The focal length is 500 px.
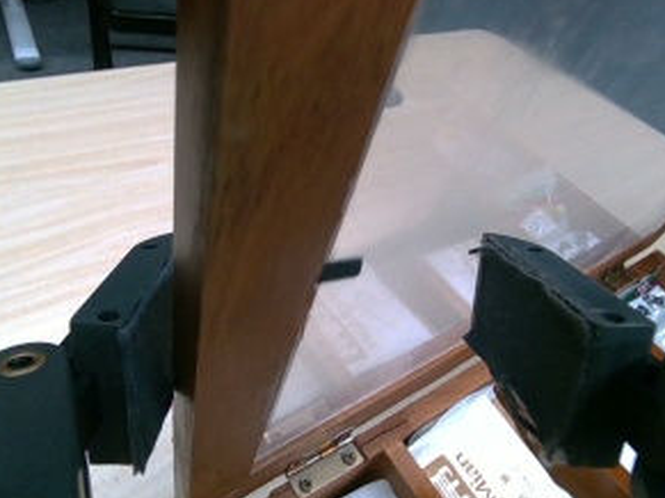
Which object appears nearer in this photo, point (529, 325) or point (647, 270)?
point (529, 325)

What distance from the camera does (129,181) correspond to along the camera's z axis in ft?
0.93

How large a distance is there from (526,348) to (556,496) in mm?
123

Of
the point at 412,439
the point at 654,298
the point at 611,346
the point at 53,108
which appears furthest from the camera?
the point at 53,108

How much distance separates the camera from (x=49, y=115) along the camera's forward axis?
306 mm

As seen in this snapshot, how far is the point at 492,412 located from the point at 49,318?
189mm

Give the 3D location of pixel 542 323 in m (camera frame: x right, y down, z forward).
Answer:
(0.031, 0.011, 0.077)

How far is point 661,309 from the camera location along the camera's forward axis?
0.25 metres

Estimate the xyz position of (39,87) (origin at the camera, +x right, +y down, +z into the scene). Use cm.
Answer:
(-20.1, -11.1, 32.3)

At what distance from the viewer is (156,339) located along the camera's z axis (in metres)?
0.07

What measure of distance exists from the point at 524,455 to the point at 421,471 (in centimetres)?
4.9

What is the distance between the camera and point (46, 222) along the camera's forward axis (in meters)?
0.25

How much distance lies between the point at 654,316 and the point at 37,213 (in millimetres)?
309

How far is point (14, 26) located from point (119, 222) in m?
1.57

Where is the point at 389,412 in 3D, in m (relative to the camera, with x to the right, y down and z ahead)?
(0.019, 0.054, 0.167)

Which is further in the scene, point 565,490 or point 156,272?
point 565,490

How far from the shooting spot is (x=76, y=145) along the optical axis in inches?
11.52

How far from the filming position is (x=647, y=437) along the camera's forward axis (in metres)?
0.07

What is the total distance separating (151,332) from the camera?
2.83 inches

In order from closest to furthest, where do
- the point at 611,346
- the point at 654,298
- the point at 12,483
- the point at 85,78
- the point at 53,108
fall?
1. the point at 12,483
2. the point at 611,346
3. the point at 654,298
4. the point at 53,108
5. the point at 85,78

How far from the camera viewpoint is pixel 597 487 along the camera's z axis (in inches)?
6.74

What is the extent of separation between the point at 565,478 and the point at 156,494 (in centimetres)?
14.4

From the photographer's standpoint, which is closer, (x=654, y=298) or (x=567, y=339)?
(x=567, y=339)
